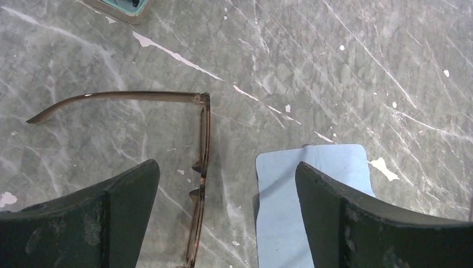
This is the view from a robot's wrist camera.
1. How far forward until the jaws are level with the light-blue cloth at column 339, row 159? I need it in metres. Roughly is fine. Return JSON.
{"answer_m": 0.06}
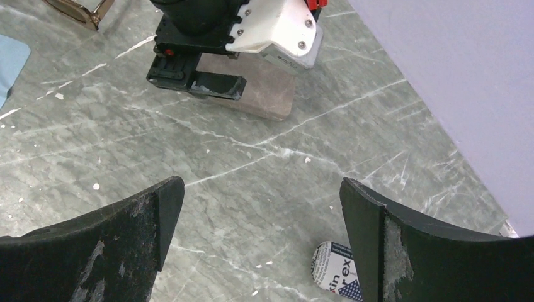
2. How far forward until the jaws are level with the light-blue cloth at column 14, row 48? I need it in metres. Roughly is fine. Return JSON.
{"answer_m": 0.20}
